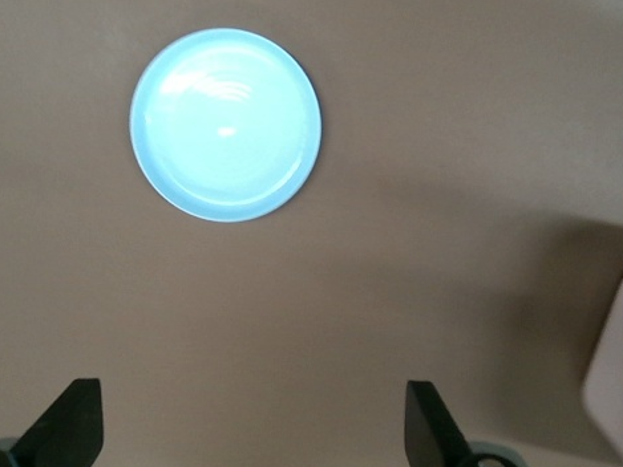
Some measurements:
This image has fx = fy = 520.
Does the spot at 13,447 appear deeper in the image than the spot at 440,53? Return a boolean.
False
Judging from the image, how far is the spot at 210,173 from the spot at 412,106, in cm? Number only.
21.1
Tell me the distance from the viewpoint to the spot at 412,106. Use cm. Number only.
50.9
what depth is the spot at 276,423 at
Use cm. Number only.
57.7
